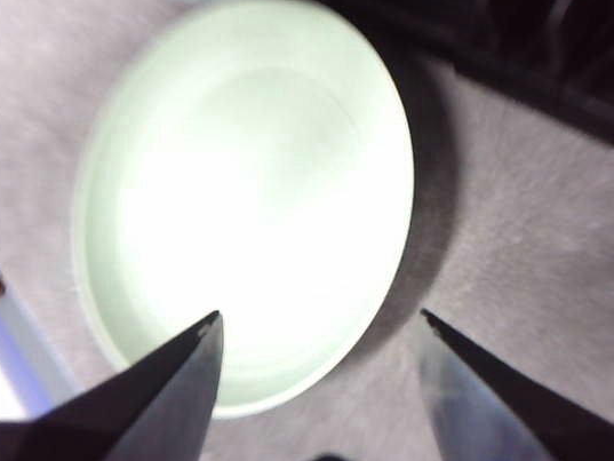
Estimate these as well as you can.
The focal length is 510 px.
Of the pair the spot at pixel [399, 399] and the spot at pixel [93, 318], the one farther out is the spot at pixel [93, 318].
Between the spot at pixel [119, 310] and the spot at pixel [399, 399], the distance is 157 mm.
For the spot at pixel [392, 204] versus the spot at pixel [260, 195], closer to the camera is the spot at pixel [392, 204].
